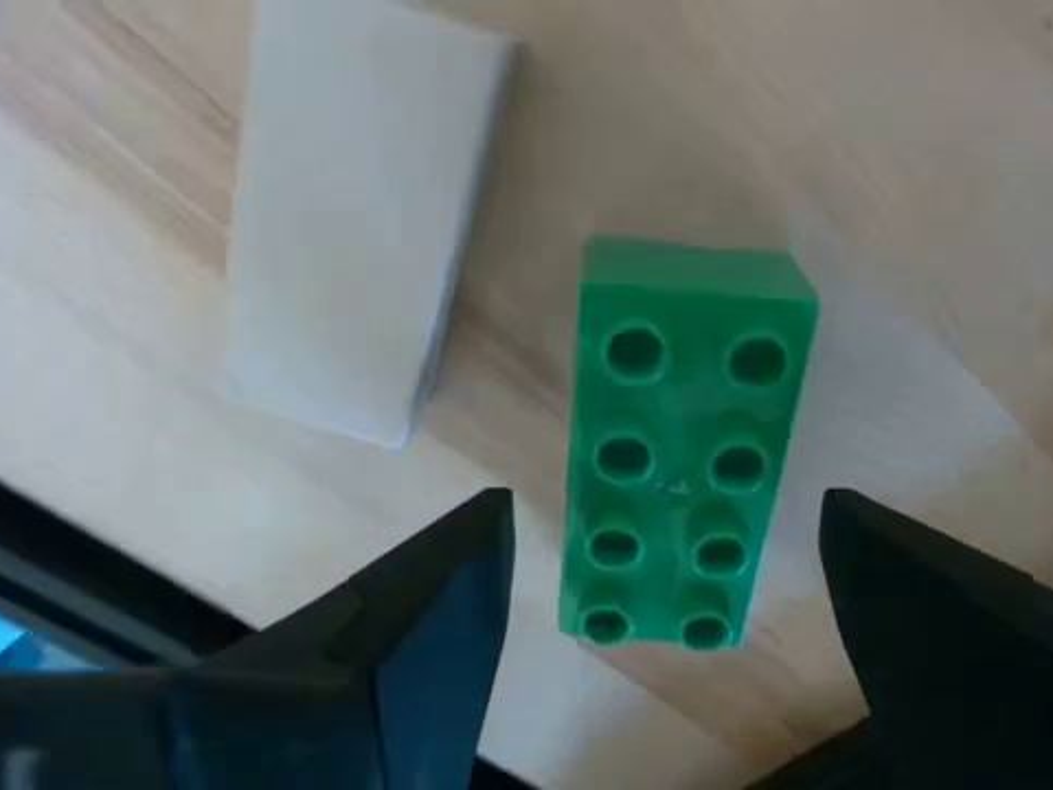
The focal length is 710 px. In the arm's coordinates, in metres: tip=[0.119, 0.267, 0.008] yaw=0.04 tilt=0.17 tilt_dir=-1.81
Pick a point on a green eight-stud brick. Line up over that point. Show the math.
Green eight-stud brick: pixel (689, 475)
Going straight down, the gripper lands at: (678, 511)
Offset right in the image ≈ 0.000 m
Offset up in the image ≈ 0.010 m
Image right, in the arm's axes = (cos(yaw), sin(yaw)) = (cos(0.04), sin(0.04)) = (0.999, 0.040)
Image up, in the arm's axes = (-sin(yaw), cos(yaw)) = (-0.040, 0.999)
Move = offset right · image right + offset up · image up = 0.000 · (0.999, 0.040) + 0.010 · (-0.040, 0.999) = (0.000, 0.010) m
New position = tip + move = (0.119, 0.267) + (0.000, 0.010) = (0.119, 0.277) m
Distance to move = √(0.000² + 0.010²) = 0.010 m
Already lined up (within 0.02 m)? 0.010 < 0.02, so yes
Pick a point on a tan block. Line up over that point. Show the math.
Tan block: pixel (360, 242)
Going straight down, the gripper lands at: (678, 511)
Offset right in the image ≈ -0.043 m
Offset up in the image ≈ 0.041 m
Image right, in the arm's axes = (cos(yaw), sin(yaw)) = (cos(0.04), sin(0.04)) = (0.999, 0.040)
Image up, in the arm's axes = (-sin(yaw), cos(yaw)) = (-0.040, 0.999)
Move = offset right · image right + offset up · image up = -0.043 · (0.999, 0.040) + 0.041 · (-0.040, 0.999) = (-0.045, 0.039) m
New position = tip + move = (0.119, 0.267) + (-0.045, 0.039) = (0.074, 0.306) m
Distance to move = √((-0.045)² + 0.039²) = 0.060 m
Already lined up (within 0.02 m)? 0.060 ≥ 0.02, so no
